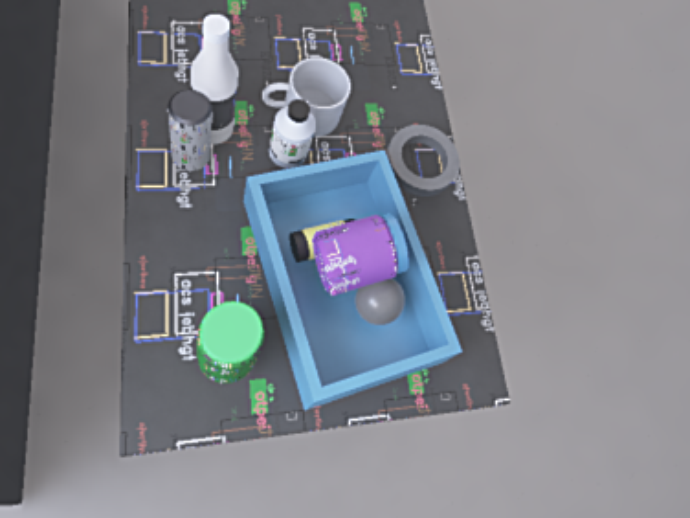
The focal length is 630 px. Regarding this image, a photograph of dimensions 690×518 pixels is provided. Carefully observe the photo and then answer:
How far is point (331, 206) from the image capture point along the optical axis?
933 mm

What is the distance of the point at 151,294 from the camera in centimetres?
84.3

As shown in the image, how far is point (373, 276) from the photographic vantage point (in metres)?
0.80

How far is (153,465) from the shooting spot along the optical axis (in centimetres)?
153.0

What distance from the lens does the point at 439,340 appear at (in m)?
0.85

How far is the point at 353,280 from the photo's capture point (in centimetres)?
79.4

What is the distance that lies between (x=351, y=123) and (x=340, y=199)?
0.14m

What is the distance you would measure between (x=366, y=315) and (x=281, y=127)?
10.92 inches

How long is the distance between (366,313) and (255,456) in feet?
2.85

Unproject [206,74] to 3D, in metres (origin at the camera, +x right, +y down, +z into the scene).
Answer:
(-0.173, -0.231, 0.786)

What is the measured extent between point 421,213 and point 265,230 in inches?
10.29

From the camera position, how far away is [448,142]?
0.99 metres

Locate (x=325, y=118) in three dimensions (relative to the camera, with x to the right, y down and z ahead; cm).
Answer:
(-2.8, -20.7, 92.3)

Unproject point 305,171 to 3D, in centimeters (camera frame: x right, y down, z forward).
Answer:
(-5.3, -11.9, 86.2)

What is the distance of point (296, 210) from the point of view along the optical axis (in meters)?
0.92

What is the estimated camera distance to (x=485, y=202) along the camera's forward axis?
194.7 cm

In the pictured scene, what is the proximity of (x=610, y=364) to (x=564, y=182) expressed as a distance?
23.23 inches

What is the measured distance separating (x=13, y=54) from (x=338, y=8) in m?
0.77
